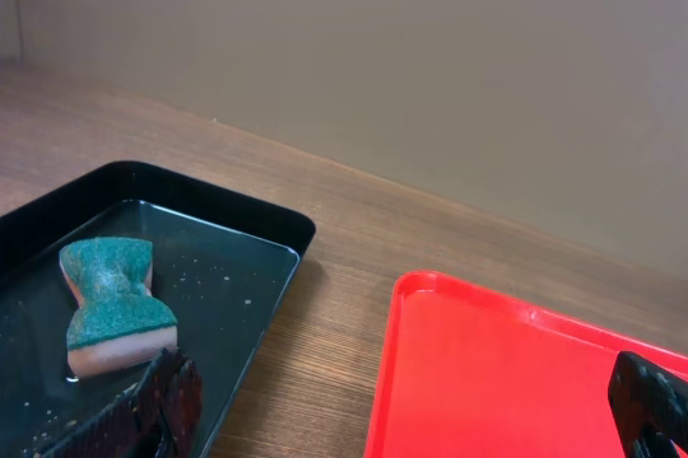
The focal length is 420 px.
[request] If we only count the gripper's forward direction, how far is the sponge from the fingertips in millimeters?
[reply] 112
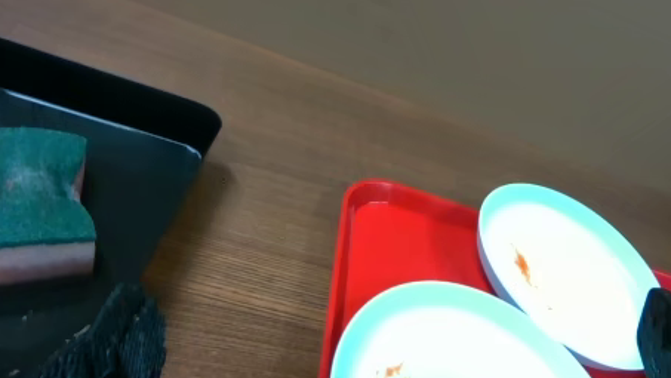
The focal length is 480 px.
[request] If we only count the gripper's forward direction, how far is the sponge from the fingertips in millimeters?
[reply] 116
